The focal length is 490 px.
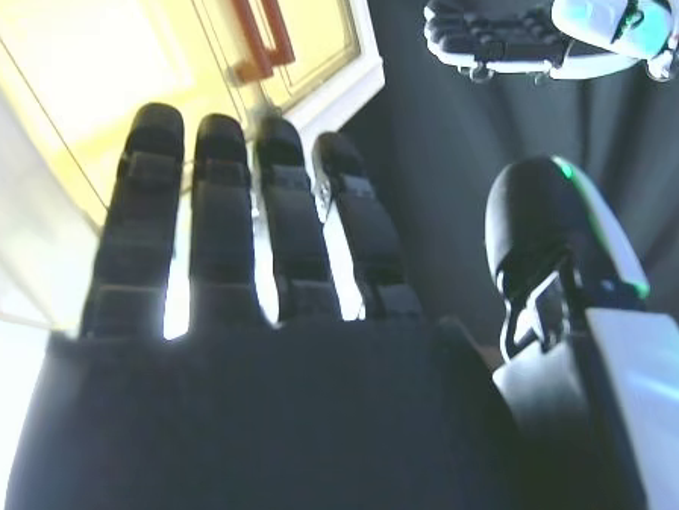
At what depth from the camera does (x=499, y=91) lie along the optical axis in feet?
2.573

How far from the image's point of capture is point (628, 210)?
82.1 centimetres

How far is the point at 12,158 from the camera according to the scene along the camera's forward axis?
0.136 m

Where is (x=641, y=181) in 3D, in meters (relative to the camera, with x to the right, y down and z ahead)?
(0.527, -0.130, 0.787)

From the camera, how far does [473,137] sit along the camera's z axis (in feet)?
2.761

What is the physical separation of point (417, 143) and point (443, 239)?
211mm

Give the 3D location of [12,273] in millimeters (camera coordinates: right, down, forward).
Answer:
(-92, 5, 144)

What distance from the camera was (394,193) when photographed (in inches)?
37.89

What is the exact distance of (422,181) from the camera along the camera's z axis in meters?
0.925

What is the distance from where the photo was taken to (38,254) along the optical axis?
0.477 ft

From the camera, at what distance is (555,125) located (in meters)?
0.784

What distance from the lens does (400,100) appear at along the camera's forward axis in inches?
33.45

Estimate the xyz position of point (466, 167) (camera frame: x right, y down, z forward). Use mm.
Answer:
(235, -161, 880)
